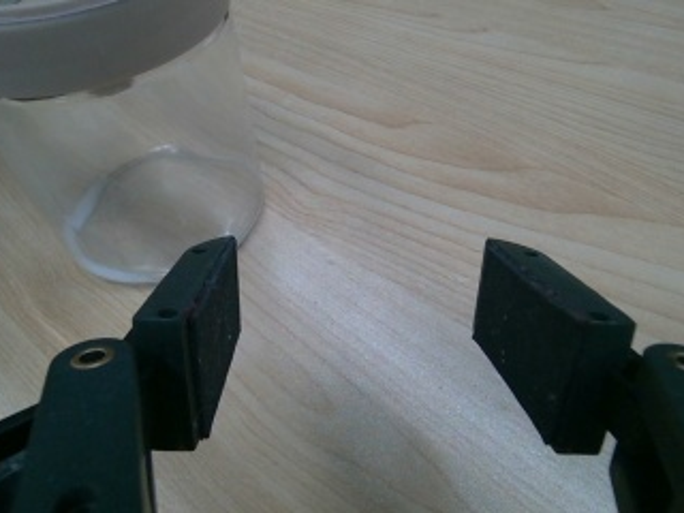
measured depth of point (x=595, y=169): 19 centimeters
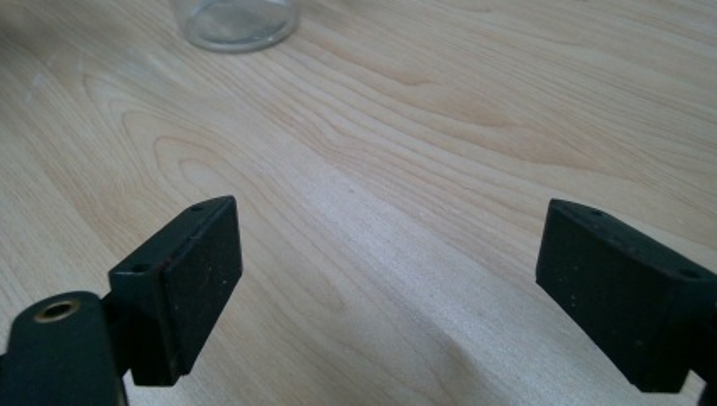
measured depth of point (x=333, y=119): 19 centimeters
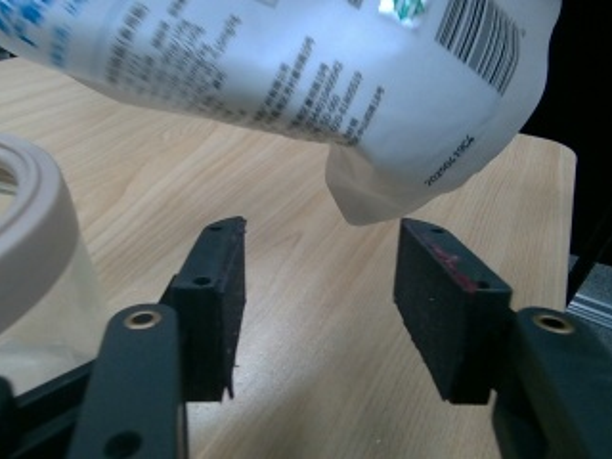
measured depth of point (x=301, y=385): 16 centimeters
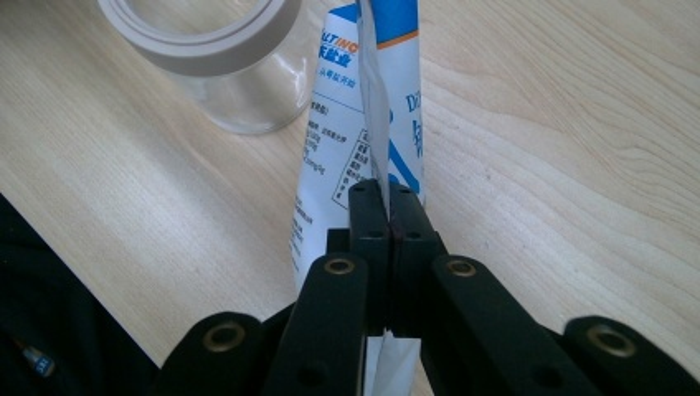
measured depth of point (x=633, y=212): 22 centimeters
